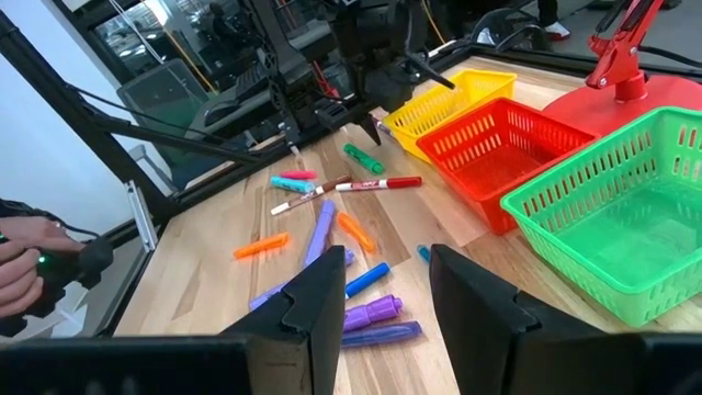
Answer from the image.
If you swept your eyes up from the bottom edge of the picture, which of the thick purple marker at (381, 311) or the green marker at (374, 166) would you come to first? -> the thick purple marker
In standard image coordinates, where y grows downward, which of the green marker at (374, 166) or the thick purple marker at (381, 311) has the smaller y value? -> the green marker
